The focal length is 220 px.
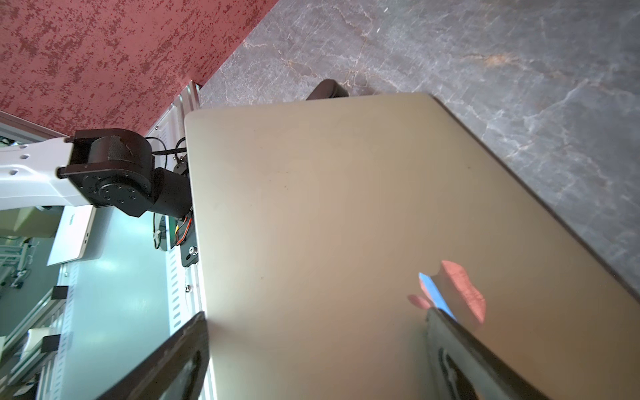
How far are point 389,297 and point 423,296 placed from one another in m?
0.02

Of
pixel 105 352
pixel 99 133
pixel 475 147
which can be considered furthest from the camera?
pixel 105 352

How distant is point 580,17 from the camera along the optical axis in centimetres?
18.4

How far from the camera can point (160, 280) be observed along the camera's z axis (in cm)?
36.8

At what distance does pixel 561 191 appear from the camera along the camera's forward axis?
0.526 ft

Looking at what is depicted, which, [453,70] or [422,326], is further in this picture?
[453,70]

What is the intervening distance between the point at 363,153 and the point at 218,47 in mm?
531

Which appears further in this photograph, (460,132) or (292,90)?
(292,90)

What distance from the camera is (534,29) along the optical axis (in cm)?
19.8

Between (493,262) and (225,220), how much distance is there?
0.14m

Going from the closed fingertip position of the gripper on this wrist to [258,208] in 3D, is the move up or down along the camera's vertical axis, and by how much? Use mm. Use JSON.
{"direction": "up", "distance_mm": 45}

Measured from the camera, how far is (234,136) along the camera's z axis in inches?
5.72

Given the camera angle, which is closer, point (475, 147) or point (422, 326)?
point (422, 326)

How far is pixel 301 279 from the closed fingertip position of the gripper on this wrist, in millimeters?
18

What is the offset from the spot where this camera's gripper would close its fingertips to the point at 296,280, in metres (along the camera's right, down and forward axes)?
(-0.009, -0.017, 0.001)

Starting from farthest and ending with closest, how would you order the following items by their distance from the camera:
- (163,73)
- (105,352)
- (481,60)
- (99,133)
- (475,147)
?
(163,73) > (105,352) > (99,133) > (481,60) > (475,147)

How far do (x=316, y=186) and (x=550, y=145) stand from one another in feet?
0.61

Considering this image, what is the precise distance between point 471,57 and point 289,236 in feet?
0.81

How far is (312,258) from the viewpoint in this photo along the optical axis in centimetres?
10.4

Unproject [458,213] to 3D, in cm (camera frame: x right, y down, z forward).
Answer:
(8.9, 1.0, 14.0)

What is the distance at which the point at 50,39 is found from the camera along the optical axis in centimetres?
40.0

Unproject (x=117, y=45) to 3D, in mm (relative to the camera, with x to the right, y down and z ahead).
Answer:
(-393, -279, 442)

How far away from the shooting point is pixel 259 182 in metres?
0.13

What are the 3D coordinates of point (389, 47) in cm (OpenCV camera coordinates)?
(9.0, -16.9, 27.3)

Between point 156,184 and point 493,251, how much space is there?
0.37 metres

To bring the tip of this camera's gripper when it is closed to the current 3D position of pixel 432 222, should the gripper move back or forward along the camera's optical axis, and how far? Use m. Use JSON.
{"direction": "forward", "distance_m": 0.036}

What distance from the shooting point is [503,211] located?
150mm
